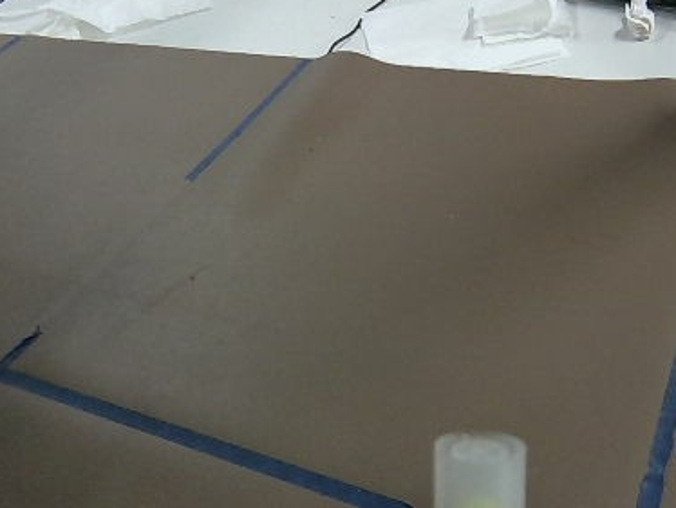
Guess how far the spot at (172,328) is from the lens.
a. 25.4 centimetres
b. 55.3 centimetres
b

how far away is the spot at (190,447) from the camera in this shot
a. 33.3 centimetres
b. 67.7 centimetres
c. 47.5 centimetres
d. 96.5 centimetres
c

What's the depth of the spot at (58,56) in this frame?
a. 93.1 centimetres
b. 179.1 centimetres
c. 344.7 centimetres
a

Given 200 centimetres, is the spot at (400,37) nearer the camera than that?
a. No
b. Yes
b

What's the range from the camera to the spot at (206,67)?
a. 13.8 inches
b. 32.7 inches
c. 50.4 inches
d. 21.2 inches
b

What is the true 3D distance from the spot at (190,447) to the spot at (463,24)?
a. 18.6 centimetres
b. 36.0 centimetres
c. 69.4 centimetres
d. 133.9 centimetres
c

